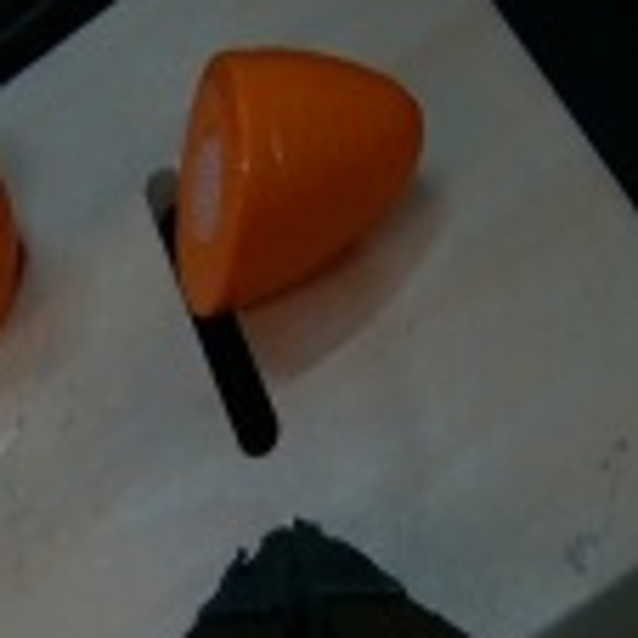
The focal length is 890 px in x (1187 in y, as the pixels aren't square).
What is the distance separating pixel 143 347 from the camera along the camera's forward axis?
17.0 centimetres

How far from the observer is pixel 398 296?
0.163 m

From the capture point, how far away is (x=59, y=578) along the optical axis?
6.06 inches

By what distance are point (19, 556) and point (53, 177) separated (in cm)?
6.5

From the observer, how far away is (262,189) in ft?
0.467

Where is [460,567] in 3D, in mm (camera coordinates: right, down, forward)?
(22, 30, 141)

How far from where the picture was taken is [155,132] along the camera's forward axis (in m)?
0.192

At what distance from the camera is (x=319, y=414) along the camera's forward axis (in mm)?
156

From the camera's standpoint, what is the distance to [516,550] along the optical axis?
5.52 inches

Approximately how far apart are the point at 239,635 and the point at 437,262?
0.077m

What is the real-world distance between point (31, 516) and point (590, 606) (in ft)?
0.323

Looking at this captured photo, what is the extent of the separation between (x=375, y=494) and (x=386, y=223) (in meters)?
0.041

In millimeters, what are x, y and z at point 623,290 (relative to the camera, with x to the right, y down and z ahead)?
(51, -3, 154)

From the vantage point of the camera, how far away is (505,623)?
5.36 inches

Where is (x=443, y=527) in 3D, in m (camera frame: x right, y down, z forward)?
(0.020, 0.025, 0.144)

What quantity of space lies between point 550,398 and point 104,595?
8.0 centimetres

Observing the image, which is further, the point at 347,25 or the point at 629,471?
the point at 347,25

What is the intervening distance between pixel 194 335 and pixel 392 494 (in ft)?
0.148

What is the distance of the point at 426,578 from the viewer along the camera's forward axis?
14.1 centimetres
